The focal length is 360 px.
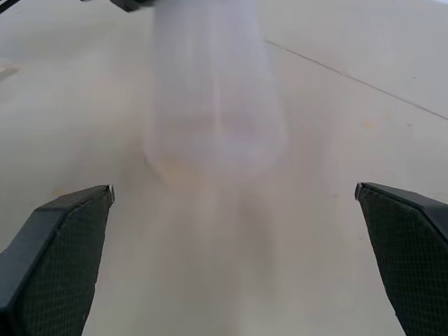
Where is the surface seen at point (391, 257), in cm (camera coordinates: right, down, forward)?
(3.9, 2.1, 8.3)

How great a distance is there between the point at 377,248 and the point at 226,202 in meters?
0.165

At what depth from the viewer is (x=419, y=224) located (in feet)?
0.235

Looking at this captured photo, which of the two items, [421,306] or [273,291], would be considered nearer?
[421,306]

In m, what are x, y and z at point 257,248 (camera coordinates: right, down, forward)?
(0.021, 0.050, 0.222)

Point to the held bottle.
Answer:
(211,96)

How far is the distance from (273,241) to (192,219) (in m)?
0.056

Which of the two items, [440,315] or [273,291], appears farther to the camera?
[273,291]

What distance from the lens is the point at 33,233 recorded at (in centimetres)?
6.5

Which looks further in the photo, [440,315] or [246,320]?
[246,320]

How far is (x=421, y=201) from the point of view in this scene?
0.252 ft

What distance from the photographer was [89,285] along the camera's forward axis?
0.263 ft

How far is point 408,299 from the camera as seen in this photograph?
75 millimetres

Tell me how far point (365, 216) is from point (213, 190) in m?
0.168

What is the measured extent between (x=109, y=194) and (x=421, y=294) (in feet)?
0.267

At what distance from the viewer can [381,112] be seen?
0.350 m

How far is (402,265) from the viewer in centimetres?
7.8

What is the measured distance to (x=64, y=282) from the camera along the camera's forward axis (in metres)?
0.067
